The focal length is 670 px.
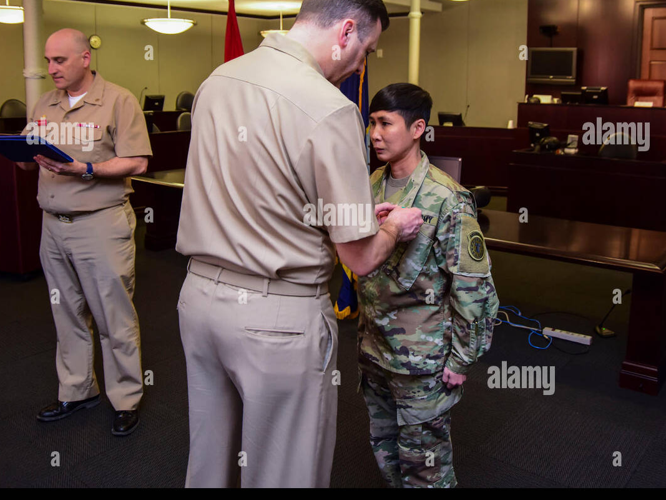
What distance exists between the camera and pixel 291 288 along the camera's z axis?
141 centimetres

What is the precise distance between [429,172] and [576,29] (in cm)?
963

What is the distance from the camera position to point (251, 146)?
1356 millimetres

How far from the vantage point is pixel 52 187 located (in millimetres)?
2741

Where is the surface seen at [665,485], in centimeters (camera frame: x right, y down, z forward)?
(125, 89, 252)

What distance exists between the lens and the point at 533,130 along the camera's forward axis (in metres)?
7.57

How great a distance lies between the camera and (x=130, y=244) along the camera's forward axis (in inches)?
113

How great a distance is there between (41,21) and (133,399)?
409 cm

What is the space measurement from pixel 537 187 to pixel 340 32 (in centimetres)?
638

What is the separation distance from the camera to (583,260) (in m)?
3.19

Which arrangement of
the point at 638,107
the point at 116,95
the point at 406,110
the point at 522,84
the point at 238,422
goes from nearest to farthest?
1. the point at 238,422
2. the point at 406,110
3. the point at 116,95
4. the point at 638,107
5. the point at 522,84

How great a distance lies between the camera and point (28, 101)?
572 centimetres

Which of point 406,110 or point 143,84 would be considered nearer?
point 406,110

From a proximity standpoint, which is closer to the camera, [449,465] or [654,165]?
[449,465]

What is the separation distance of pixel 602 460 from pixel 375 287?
1.43m

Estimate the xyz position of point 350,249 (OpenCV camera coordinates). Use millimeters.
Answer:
(37, -2, 1400)

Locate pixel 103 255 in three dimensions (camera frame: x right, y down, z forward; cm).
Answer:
(-94, 2, 276)

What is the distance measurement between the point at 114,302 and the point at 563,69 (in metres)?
9.10

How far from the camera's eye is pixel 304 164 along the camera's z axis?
1332 millimetres

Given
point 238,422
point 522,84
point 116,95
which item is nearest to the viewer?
point 238,422

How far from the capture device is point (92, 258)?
276 centimetres

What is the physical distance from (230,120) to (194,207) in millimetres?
214
